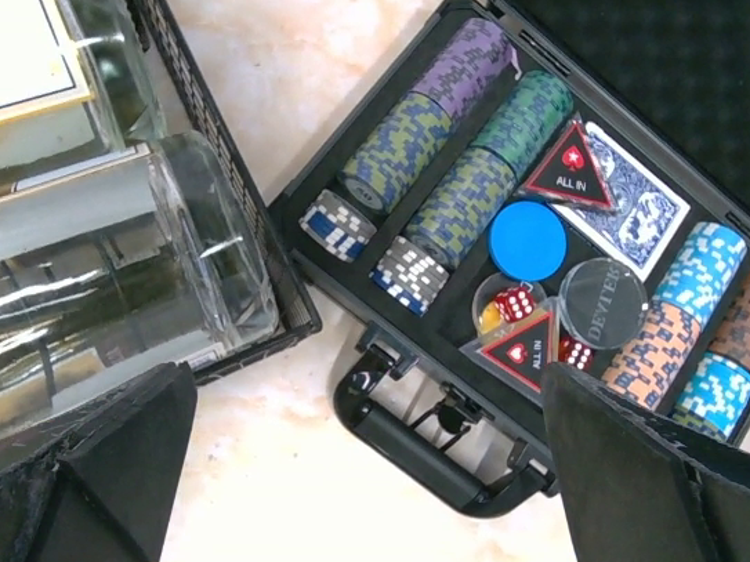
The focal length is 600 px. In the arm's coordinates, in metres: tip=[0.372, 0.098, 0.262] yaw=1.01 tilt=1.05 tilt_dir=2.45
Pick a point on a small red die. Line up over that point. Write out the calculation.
Small red die: at (514, 301)
Spot straight below the gripper: (287, 384)
Gap right in the image ≈ 0.129 m
Gap up in the image ≈ 0.049 m
Image right, in the arm's axes = (cos(yaw), sin(yaw)) = (cos(1.01), sin(1.01)) = (0.532, 0.847)
Image up, in the arm's axes = (-sin(yaw), cos(yaw)) = (-0.847, 0.532)
Move = gap right * image right + gap up * image up = 0.129 * (0.532, 0.847) + 0.049 * (-0.847, 0.532) = (0.027, 0.135) m
Target = tip + move = (0.372, 0.098) + (0.027, 0.135) = (0.399, 0.233) m
Distance to move = sqrt(0.027^2 + 0.135^2) = 0.138 m
Lined up before the move (within 0.02 m)? 0.138 >= 0.02, so no
